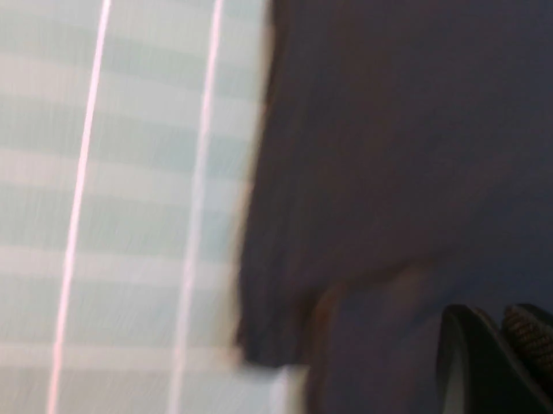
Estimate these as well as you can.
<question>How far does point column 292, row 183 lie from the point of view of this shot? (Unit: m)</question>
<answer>approximately 0.237 m</answer>
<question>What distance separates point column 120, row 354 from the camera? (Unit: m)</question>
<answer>approximately 0.214 m</answer>
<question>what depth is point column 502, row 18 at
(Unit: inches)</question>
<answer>approximately 10.9 in</answer>
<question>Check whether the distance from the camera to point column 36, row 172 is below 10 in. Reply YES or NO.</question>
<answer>YES</answer>
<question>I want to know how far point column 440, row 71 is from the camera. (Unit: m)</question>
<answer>approximately 0.264 m</answer>
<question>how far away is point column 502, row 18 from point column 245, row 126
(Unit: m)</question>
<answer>approximately 0.157 m</answer>
